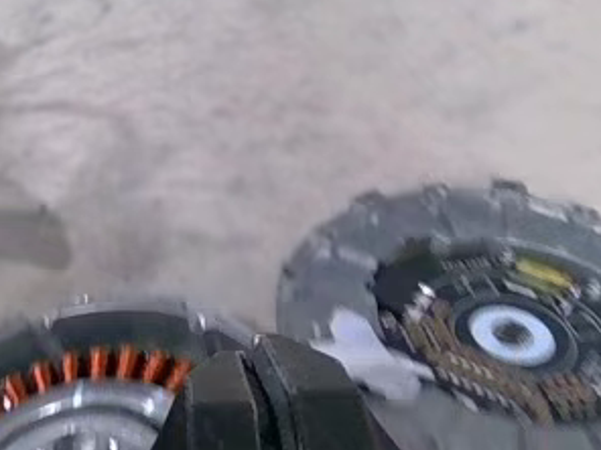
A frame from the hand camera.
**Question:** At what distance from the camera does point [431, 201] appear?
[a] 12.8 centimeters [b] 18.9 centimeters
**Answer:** b

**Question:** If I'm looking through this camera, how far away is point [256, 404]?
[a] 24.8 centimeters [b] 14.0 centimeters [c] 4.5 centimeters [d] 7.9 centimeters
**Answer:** d

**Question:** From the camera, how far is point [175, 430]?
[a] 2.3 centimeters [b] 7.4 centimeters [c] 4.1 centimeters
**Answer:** b

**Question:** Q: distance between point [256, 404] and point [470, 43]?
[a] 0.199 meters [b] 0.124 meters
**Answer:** a

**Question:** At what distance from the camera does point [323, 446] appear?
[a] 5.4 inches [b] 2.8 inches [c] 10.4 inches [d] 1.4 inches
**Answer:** b

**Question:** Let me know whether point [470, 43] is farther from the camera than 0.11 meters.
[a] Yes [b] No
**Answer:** a

